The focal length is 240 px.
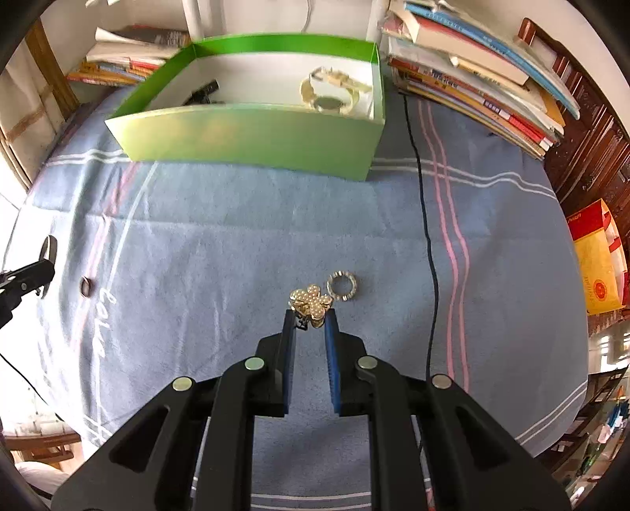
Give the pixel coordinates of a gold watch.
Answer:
(331, 92)

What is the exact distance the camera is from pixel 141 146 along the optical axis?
0.195 meters

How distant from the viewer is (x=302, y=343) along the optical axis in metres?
0.165

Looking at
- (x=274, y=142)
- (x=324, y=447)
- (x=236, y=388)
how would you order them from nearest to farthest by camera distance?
(x=236, y=388), (x=324, y=447), (x=274, y=142)

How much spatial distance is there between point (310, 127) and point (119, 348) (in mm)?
245

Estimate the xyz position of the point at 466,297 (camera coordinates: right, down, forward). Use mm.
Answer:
(135, 37, 178)

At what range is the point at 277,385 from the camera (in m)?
0.069

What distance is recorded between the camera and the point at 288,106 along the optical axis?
0.495 ft

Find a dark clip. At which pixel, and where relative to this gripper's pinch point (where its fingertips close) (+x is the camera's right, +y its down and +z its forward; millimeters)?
[203, 92], offset (-147, -256, 119)

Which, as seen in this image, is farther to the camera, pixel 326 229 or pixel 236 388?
pixel 326 229

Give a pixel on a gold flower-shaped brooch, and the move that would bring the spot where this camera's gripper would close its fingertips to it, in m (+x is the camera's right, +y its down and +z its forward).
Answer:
(311,301), offset (-0.001, -0.012, -0.002)

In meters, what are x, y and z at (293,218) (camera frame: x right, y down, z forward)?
(-0.015, -0.031, 0.201)

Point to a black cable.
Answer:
[427,236]

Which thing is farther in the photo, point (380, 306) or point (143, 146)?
point (143, 146)

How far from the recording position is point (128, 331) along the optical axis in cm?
15.8

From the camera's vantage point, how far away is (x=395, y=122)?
24.9 centimetres

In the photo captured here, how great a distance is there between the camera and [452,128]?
0.812 feet

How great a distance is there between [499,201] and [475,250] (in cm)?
8.8

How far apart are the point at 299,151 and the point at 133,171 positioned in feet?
0.673

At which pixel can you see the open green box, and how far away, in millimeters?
(252, 138), 182 millimeters

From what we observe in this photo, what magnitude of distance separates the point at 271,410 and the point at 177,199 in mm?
211

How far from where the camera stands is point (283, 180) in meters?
0.215

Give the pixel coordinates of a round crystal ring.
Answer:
(341, 285)
